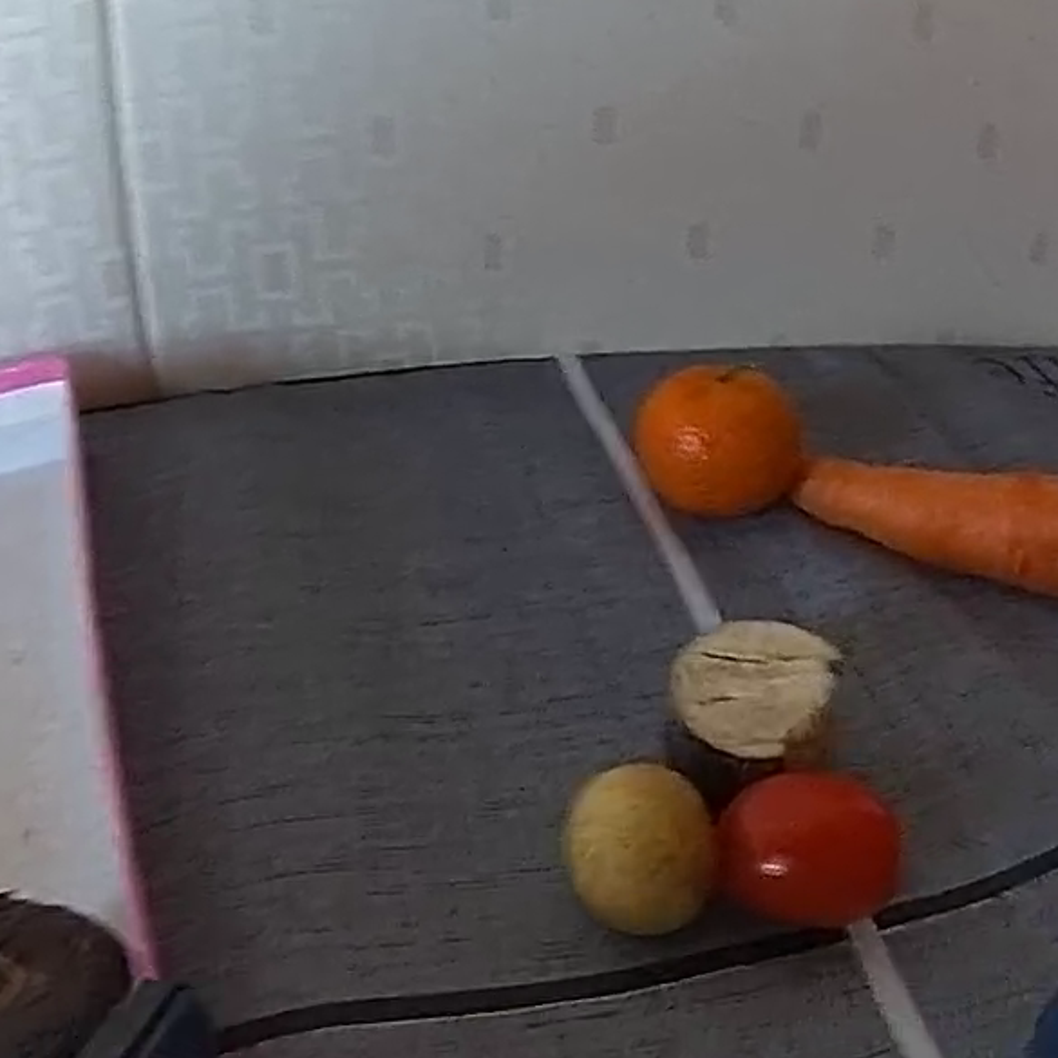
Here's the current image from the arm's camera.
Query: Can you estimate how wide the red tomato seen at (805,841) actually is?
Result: 2.9 centimeters
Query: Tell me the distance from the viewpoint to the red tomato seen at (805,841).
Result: 17.4 centimeters
